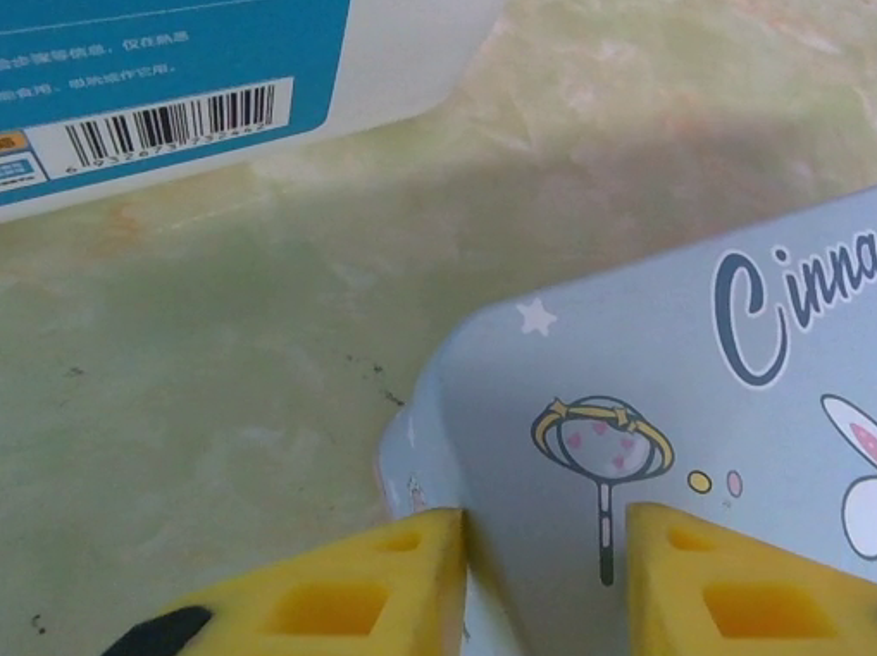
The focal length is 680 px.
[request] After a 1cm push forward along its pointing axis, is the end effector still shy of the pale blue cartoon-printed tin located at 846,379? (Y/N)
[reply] Y
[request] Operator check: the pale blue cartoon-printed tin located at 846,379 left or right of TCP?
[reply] right
